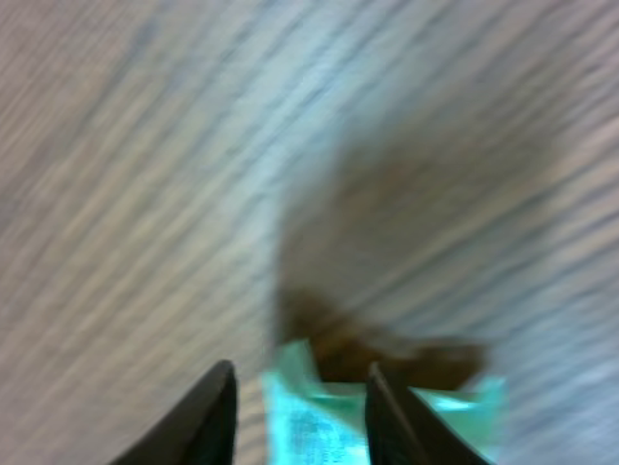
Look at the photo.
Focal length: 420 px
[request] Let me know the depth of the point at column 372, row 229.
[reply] That's 14.7 centimeters.
